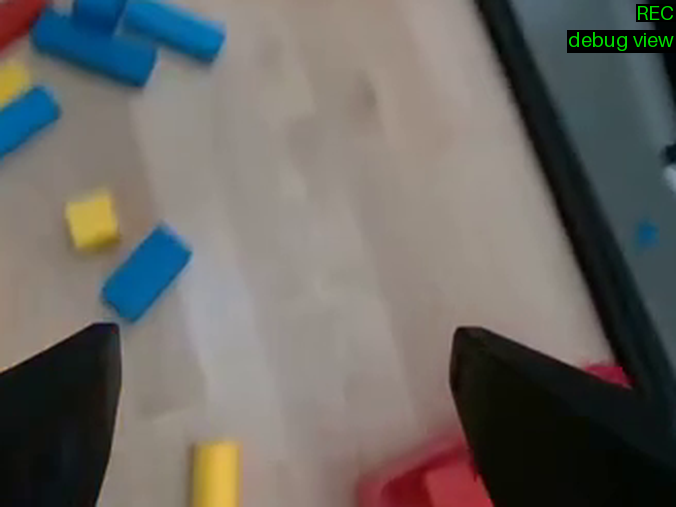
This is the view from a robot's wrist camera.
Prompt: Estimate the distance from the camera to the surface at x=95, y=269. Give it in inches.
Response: 17.5 in

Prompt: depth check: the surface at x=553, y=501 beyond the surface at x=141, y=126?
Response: No

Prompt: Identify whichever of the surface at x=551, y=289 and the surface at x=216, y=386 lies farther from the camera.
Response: The surface at x=551, y=289

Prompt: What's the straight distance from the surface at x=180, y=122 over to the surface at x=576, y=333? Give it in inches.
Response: 13.2 in

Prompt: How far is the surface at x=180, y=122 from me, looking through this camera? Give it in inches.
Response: 19.1 in

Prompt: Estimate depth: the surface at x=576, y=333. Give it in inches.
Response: 21.1 in

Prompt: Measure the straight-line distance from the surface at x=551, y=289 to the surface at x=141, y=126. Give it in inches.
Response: 13.1 in

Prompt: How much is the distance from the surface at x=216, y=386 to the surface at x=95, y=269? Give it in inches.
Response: 4.6 in

